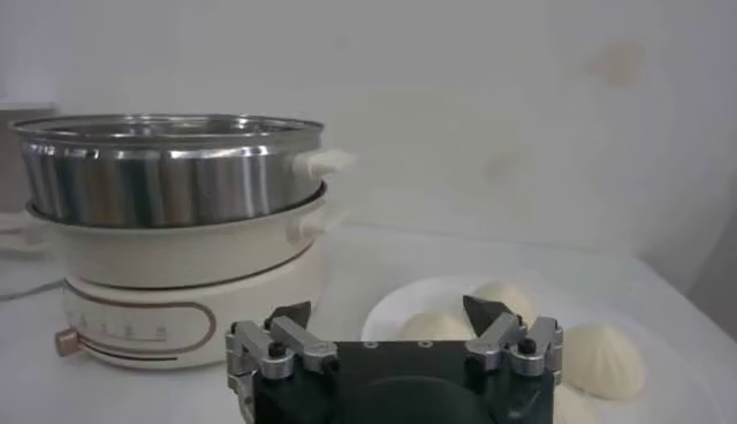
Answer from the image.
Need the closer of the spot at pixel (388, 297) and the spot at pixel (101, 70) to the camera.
the spot at pixel (388, 297)
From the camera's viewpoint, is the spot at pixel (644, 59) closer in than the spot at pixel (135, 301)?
no
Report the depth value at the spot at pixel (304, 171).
14.2 inches
